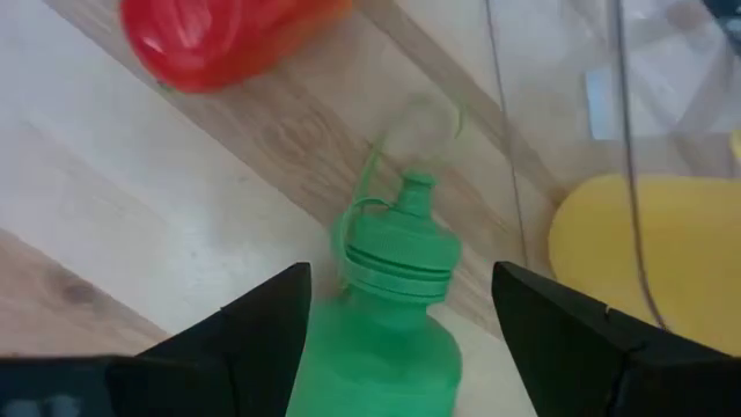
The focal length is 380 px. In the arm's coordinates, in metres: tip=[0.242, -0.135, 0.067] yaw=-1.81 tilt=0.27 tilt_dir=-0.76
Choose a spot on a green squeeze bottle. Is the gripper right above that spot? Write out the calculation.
Green squeeze bottle: pixel (382, 336)
Going straight down, the gripper lands at: (388, 252)
Gap right in the picture ≈ -0.001 m
Gap up in the picture ≈ -0.032 m
Picture right, in the arm's axes = (cos(yaw), sin(yaw)) = (cos(-1.81), sin(-1.81)) = (-0.237, -0.972)
Picture up, in the arm's axes = (-sin(yaw), cos(yaw)) = (0.972, -0.237)
Move = gap right · picture right + gap up · picture up = -0.001 · (-0.237, -0.972) + (-0.032) · (0.972, -0.237) = (-0.031, 0.009) m
New position = tip + move = (0.242, -0.135) + (-0.031, 0.009) = (0.211, -0.126) m
Length of the move = √((-0.031)² + 0.009²) = 0.032 m
Lined up (within 0.02 m)? 0.032 ≥ 0.02, so no
